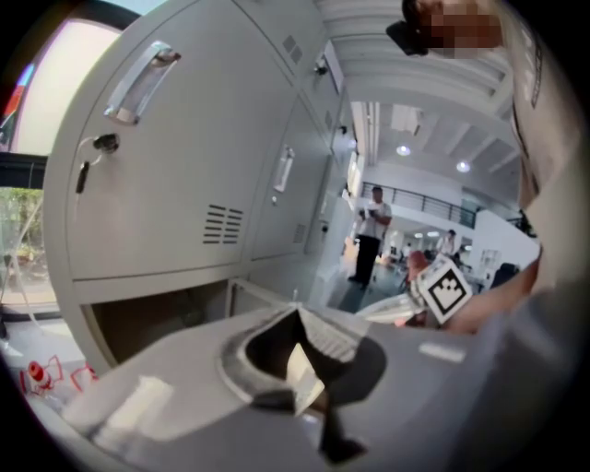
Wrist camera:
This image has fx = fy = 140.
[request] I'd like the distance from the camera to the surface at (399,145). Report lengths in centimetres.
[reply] It's roughly 420.5 cm from the lens.
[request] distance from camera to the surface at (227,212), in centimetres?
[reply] Its depth is about 21.1 cm.
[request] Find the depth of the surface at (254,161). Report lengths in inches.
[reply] 8.9 in, roughly.
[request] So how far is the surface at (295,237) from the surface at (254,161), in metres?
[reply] It's about 0.274 m.
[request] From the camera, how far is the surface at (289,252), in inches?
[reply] Roughly 17.5 in from the viewpoint.
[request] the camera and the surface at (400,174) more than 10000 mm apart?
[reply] no
